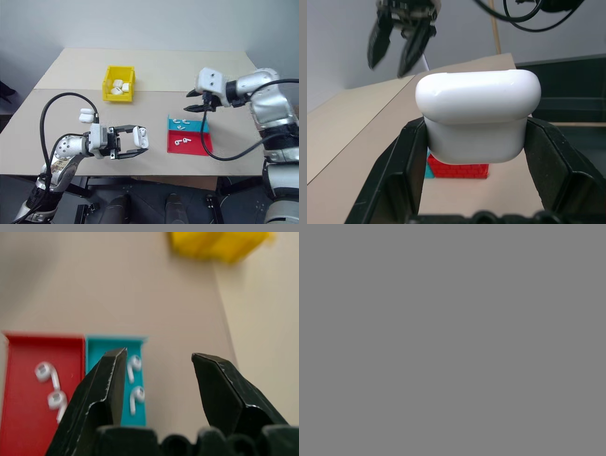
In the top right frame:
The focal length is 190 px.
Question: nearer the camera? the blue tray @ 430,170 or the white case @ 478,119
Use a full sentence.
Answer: Looking at the blue tray @ 430,170 and the white case @ 478,119, the camera sits closer to the white case.

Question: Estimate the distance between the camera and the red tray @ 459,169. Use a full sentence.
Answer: Along the camera's viewing axis, the red tray @ 459,169 is 22.5 cm out.

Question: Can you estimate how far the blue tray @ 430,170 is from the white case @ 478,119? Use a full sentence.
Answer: The estimated distance from the blue tray @ 430,170 to the white case @ 478,119 is 18.5 cm.

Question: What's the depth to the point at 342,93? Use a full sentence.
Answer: The photo places the point at 342,93 at a depth of 78.0 cm.

